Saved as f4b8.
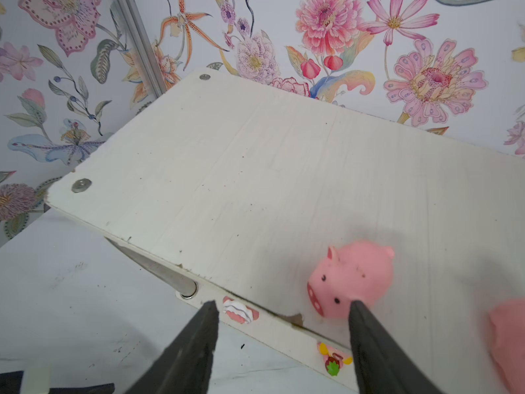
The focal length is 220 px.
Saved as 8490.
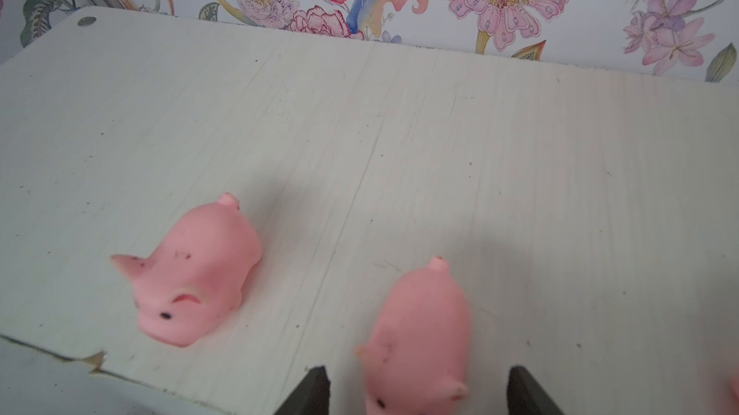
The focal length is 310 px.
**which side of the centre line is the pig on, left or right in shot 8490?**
left

